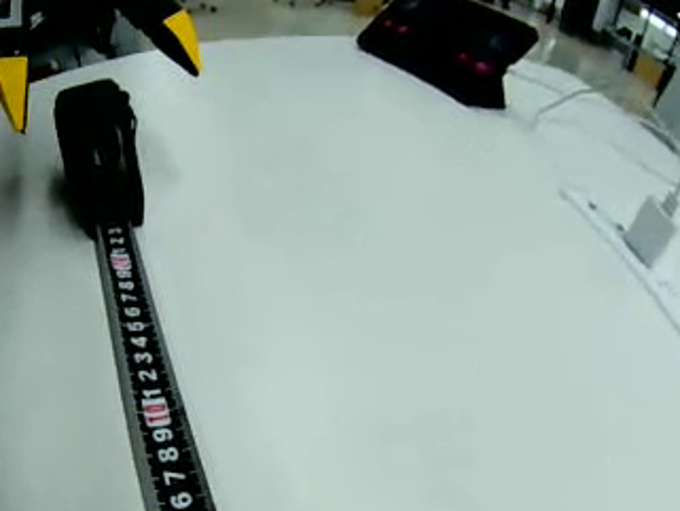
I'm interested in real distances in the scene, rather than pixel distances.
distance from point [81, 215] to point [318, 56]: 388 mm
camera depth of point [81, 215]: 265 mm
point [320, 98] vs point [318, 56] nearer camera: point [320, 98]
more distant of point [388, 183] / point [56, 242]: point [388, 183]
